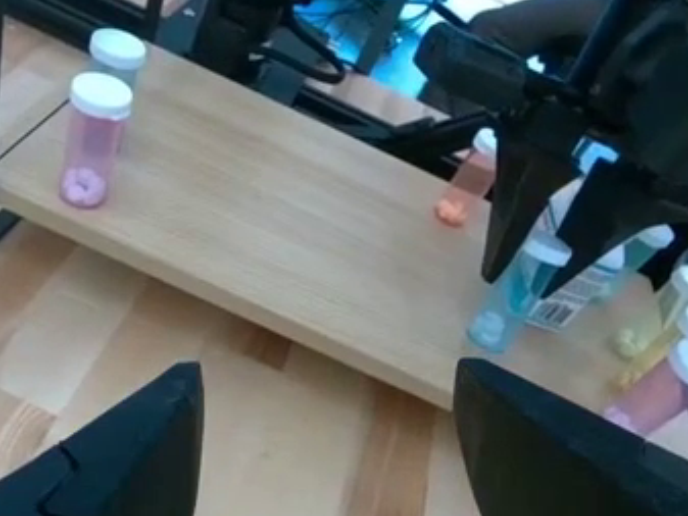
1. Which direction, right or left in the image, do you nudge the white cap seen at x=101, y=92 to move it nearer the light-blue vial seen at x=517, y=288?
Right
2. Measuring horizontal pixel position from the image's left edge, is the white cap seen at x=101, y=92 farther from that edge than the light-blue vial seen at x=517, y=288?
No
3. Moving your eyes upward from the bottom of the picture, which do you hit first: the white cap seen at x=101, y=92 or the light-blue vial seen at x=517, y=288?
The light-blue vial
